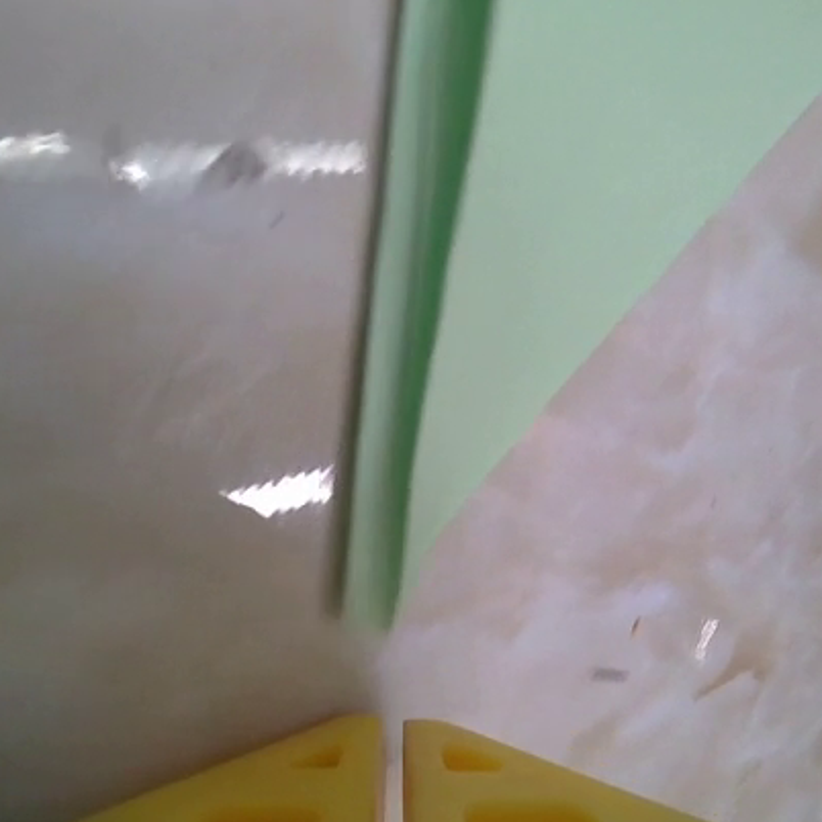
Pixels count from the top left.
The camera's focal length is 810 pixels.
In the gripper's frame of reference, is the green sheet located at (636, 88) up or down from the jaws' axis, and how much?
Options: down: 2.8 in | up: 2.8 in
up: 2.8 in
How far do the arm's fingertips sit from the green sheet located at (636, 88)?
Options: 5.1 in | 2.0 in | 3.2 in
3.2 in
